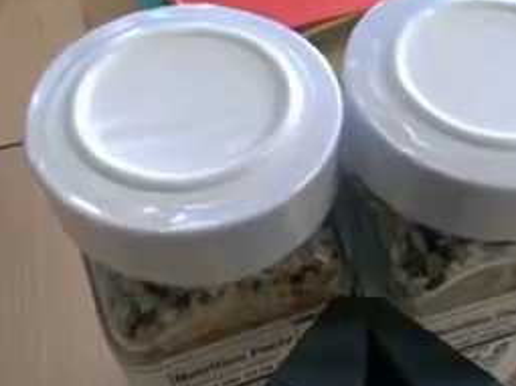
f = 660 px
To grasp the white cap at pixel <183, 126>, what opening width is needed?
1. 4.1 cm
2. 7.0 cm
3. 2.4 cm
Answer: 1
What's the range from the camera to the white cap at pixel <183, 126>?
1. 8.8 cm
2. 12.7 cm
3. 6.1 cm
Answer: 1
